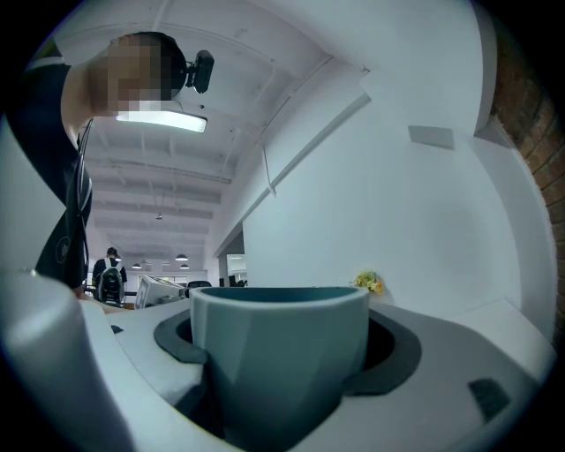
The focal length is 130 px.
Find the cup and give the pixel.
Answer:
[278, 362]

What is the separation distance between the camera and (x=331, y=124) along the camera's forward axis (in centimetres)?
85.7

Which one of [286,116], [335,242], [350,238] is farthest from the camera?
[286,116]

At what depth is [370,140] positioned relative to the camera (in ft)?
2.187

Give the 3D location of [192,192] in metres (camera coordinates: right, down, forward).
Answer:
(-2.604, -0.983, 3.337)

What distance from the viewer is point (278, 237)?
135.3cm

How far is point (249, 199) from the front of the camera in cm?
190.8

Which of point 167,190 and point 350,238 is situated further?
point 167,190

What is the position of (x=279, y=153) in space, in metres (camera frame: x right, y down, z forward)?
(-0.045, -0.828, 1.377)

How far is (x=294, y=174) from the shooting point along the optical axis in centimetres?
123.5

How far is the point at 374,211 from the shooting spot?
64.9 centimetres

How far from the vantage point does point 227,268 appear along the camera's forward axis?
16.129 feet

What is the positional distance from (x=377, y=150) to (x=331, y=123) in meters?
0.448

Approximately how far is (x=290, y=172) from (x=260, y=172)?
22.92 inches

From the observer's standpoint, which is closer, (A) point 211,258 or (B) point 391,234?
(B) point 391,234

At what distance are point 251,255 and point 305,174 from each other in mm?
1310

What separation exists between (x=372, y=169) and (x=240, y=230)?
2.471m

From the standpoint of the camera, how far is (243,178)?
2.253 m
